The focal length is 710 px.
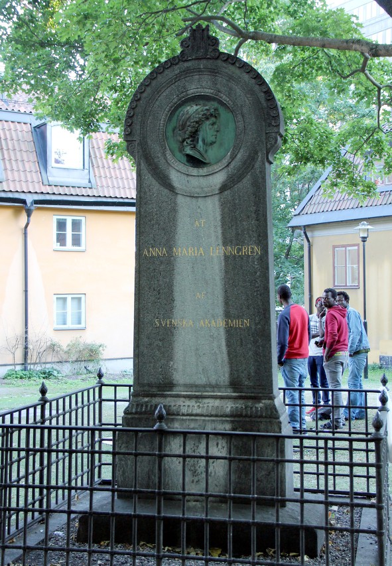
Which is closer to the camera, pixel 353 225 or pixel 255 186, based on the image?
pixel 255 186

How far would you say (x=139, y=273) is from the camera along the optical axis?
19.0ft

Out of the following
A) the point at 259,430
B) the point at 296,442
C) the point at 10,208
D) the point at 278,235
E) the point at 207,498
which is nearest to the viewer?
the point at 207,498

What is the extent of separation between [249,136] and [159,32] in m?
5.66

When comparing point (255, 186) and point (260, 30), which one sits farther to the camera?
point (260, 30)

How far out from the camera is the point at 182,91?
19.0 feet

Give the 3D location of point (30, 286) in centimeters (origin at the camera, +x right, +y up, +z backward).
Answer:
(-524, -11, -2250)

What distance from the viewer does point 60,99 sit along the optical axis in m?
13.5

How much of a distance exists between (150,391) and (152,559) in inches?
50.5

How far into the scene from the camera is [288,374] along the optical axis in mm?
9977

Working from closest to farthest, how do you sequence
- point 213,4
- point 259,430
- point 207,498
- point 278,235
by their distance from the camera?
point 207,498 → point 259,430 → point 213,4 → point 278,235

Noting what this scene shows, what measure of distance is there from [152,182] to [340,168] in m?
9.55

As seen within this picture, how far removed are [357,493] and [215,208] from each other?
2.74 m

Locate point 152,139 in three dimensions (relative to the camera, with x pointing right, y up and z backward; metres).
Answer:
(-0.36, 1.19, -5.86)

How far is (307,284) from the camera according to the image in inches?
1095

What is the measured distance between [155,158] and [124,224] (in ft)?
62.4

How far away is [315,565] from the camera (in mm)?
4816

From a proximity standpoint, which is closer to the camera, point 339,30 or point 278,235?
point 339,30

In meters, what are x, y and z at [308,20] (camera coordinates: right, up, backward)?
(2.01, 4.66, -12.62)

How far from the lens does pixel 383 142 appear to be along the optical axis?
13.9 m

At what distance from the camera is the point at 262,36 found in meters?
10.9

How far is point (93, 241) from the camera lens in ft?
78.6

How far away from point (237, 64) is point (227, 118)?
17.2 inches
